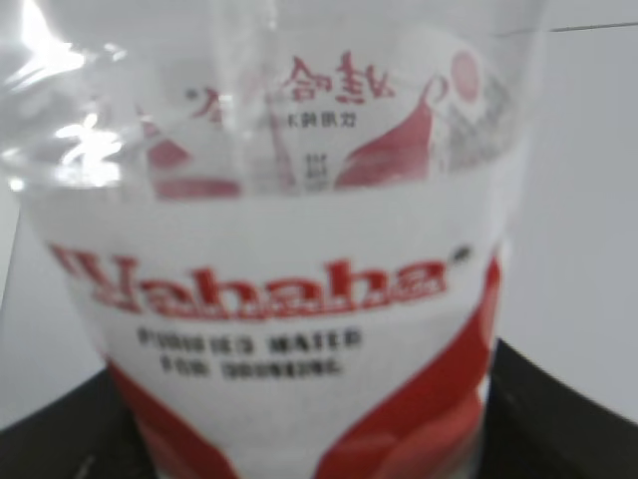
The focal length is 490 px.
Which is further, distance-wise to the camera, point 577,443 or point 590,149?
point 590,149

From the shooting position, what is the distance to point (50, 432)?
67 millimetres

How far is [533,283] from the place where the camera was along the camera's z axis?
0.34 meters

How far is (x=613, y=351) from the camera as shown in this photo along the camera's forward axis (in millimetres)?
320

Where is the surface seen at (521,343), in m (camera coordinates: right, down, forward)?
(0.131, 0.080, 0.323)

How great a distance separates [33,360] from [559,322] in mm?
349

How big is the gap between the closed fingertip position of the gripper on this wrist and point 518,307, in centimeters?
25.3

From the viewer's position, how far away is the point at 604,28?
41.8 cm

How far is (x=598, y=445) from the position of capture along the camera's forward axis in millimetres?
61

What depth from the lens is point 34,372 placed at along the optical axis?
1.052 feet

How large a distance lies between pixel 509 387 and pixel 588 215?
327mm

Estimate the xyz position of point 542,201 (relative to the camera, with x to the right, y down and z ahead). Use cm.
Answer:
(16.4, -1.5, 36.4)

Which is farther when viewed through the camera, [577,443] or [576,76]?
[576,76]

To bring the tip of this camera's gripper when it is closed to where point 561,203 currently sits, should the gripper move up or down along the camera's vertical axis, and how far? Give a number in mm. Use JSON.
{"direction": "up", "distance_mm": 39}

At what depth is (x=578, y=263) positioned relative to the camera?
1.128ft

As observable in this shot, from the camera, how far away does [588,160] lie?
0.38 meters

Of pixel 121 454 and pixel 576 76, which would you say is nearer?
pixel 121 454

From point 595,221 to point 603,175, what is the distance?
3.9 centimetres

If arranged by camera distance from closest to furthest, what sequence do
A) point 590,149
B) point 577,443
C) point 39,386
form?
1. point 577,443
2. point 39,386
3. point 590,149

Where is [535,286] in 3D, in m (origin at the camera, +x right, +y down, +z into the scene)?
(0.147, 0.045, 0.338)

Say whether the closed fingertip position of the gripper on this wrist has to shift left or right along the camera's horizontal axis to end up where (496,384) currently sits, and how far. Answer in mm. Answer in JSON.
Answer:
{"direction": "right", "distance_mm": 29}

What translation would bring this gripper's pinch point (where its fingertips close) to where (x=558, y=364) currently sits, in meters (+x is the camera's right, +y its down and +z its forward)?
(0.154, 0.067, 0.196)

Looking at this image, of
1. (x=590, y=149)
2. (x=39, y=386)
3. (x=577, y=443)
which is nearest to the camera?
(x=577, y=443)

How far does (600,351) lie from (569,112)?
7.32 inches

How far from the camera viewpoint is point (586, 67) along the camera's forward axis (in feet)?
1.33

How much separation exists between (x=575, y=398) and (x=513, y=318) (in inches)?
10.76
